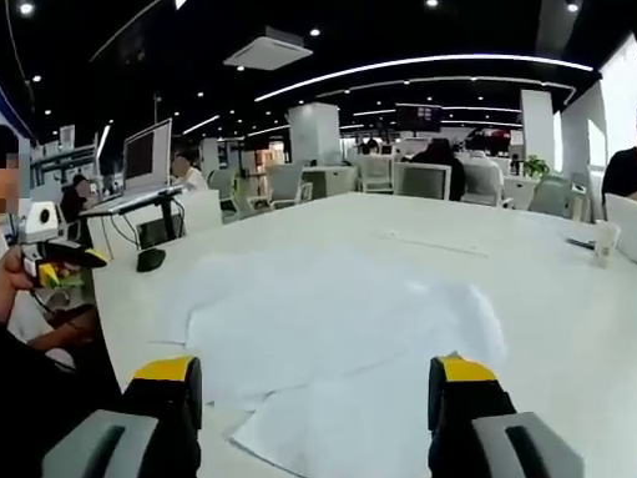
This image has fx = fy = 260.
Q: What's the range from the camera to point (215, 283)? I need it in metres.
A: 0.416 m
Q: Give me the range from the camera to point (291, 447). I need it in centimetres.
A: 14.5 cm
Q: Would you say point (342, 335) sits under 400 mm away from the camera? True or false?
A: true
